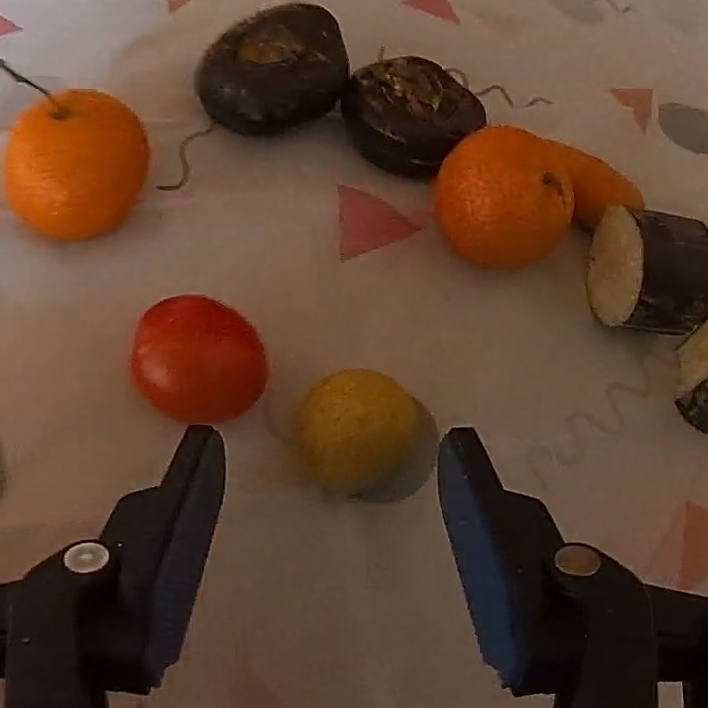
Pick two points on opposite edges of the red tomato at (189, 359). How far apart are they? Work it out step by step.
True size ≈ 3.0 cm
Opposite edges: (129, 359), (267, 359)
Size in pixels = 267 − 129 = 138 px
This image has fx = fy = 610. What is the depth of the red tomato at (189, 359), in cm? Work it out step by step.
Distance = focal length × true size / size in pixels = 610 × 3.0 / 138 = 13.3 cm
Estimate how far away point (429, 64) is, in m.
0.183
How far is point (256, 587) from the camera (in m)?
0.118
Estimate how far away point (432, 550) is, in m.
0.127
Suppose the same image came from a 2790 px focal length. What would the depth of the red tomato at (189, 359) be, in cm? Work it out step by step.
Distance = focal length × true size / size in pixels = 2790 × 3.0 / 138 = 60.7 cm
